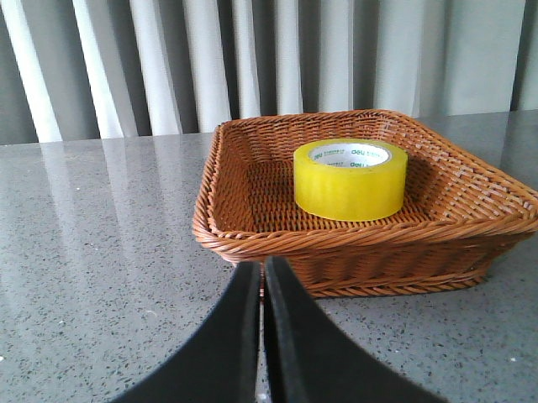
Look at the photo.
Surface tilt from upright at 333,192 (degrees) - 0 deg
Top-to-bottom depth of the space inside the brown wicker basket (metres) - 0.060 meters
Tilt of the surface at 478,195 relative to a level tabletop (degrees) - 69 deg
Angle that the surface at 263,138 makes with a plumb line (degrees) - 17 deg
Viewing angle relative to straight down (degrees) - 65 deg
